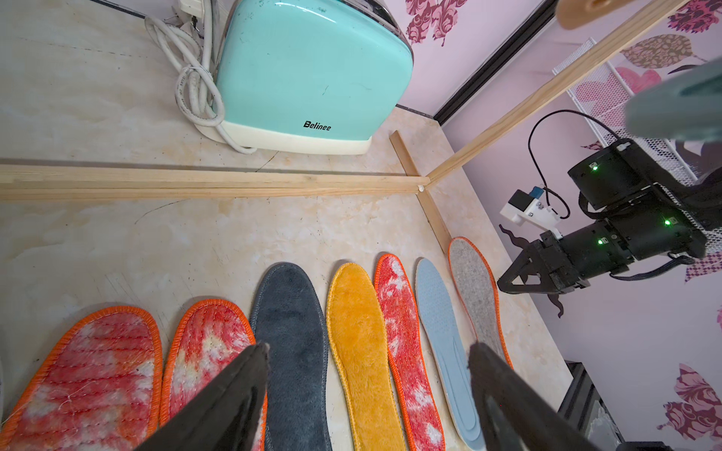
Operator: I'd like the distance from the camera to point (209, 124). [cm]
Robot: 24.0 centimeters from the camera.
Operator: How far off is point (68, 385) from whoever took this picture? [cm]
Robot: It's roughly 16.7 centimeters from the lens.
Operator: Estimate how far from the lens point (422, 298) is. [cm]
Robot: Roughly 40.2 centimeters from the viewpoint.
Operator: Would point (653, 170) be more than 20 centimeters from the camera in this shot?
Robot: Yes.
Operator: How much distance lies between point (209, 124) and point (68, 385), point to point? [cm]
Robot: Close to 20.7 centimeters.
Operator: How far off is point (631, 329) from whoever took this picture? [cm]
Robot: About 55.8 centimeters from the camera.
